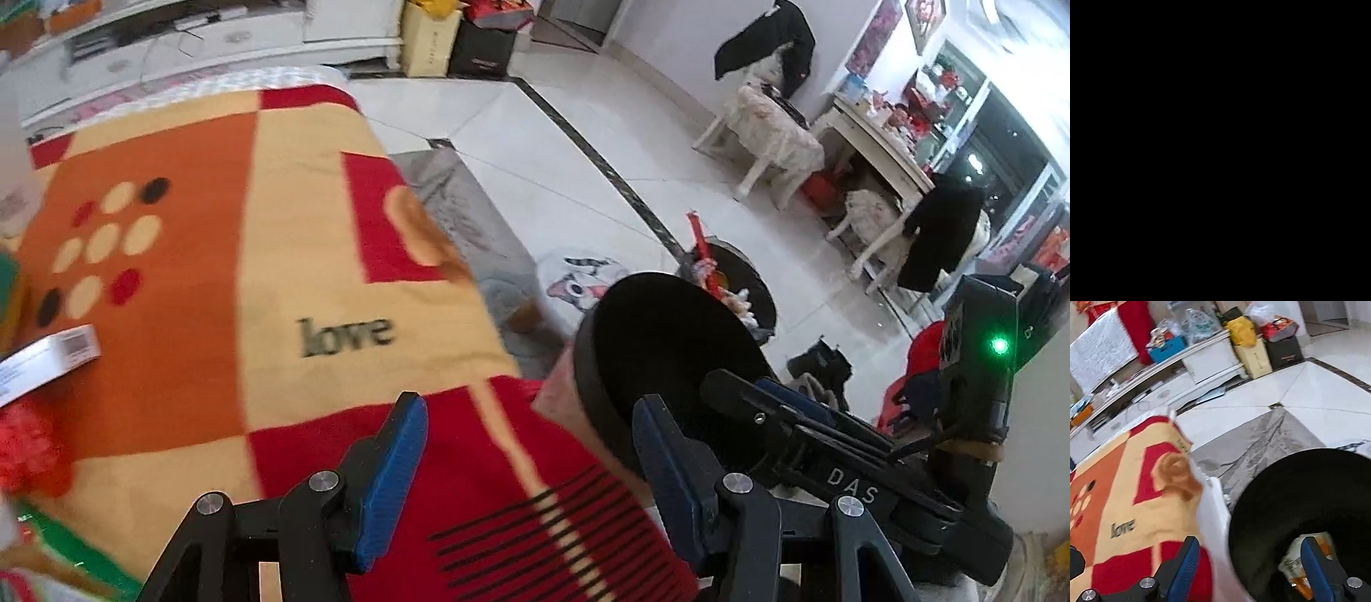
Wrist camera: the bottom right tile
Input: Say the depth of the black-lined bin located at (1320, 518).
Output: Approx. 10.9 inches.
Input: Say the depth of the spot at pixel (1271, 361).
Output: Approx. 67.3 inches.
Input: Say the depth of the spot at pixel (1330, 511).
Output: Approx. 10.5 inches.
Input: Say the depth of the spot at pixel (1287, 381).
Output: Approx. 58.2 inches.
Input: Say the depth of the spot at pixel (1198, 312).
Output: Approx. 55.0 inches.
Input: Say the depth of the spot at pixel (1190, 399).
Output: Approx. 71.0 inches.
